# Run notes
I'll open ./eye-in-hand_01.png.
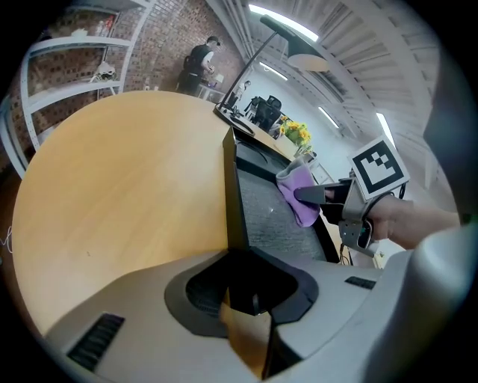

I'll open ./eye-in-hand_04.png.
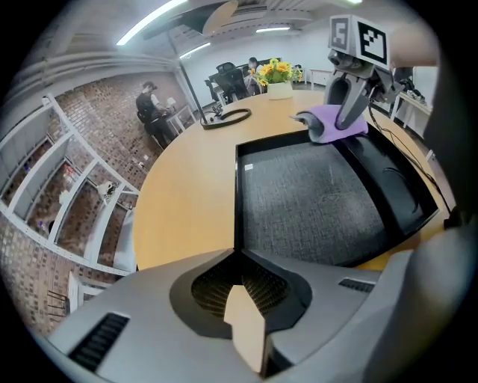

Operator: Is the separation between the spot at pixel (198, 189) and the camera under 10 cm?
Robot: nope
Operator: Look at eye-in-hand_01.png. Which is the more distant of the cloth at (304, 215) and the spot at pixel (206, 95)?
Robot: the spot at pixel (206, 95)
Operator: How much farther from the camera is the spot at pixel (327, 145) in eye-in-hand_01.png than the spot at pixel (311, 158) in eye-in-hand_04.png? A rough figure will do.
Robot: 389 cm
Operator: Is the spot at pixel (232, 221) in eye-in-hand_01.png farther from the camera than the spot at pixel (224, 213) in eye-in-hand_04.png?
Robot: nope
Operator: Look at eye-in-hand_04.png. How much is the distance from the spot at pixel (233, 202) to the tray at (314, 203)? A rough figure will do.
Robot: 12 cm
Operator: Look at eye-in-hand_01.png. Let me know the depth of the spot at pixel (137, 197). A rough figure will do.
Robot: 9 cm
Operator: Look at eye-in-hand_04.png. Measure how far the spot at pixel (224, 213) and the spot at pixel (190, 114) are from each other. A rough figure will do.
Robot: 368 cm
